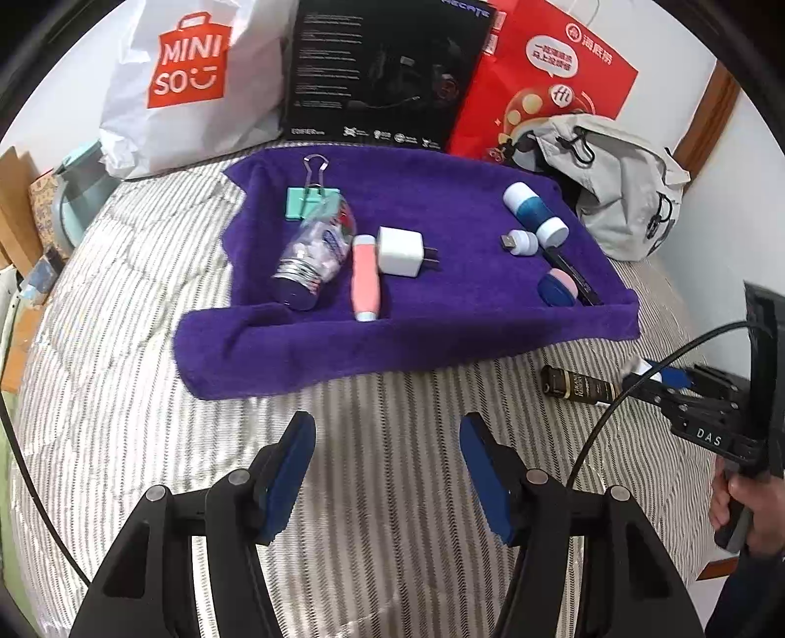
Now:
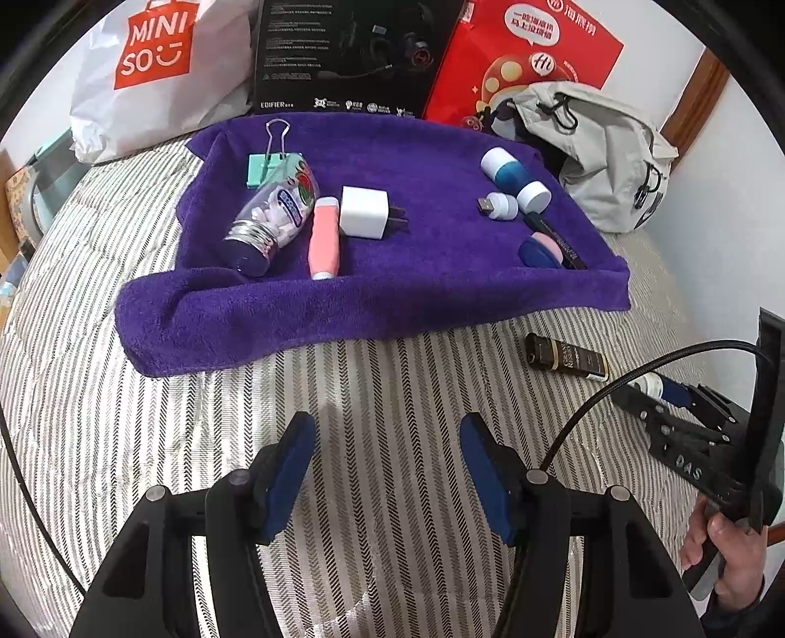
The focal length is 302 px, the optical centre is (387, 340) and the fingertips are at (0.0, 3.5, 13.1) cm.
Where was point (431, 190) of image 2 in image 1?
[458, 226]
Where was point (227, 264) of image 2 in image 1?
[276, 298]
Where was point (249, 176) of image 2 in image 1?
[289, 209]
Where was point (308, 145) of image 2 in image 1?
[343, 178]
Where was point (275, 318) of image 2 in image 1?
[324, 353]
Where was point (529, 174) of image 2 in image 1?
[548, 209]
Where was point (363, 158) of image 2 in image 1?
[395, 193]
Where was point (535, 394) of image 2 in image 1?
[548, 420]
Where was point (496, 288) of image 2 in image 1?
[517, 324]
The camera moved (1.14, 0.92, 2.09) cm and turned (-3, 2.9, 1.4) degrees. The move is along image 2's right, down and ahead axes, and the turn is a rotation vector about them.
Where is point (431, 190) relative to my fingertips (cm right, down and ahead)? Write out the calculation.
In image 1: (458, 226)
Lens distortion: too large to triangulate
Depth ~ 23.2 cm
Right of the camera ~ 3.7 cm
Down from the camera ~ -12.7 cm
From the fingertips = (right, down, depth) - fingertips = (3.7, -12.7, 23.2) - (0.0, 3.5, 13.1) = (3.7, -16.2, 10.1) cm
Between the fingers? no
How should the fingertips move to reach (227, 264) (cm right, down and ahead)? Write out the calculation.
In image 1: (276, 298)
Lens distortion: too large to triangulate
Depth ~ 14.1 cm
Right of the camera ~ -8.5 cm
Down from the camera ~ -4.1 cm
From the fingertips = (right, down, depth) - fingertips = (-8.5, -4.1, 14.1) - (0.0, 3.5, 13.1) = (-8.5, -7.6, 1.0) cm
Between the fingers? no
